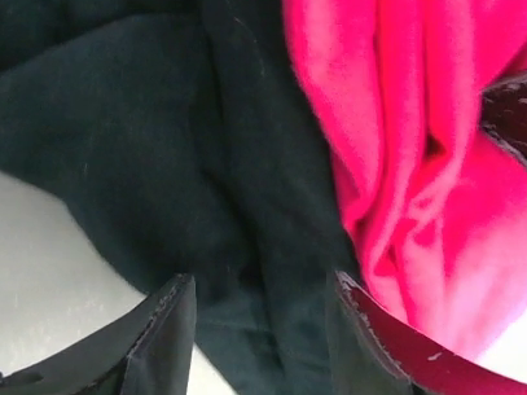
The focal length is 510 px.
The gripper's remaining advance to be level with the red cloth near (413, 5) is 4 cm.
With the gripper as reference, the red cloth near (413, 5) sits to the right.
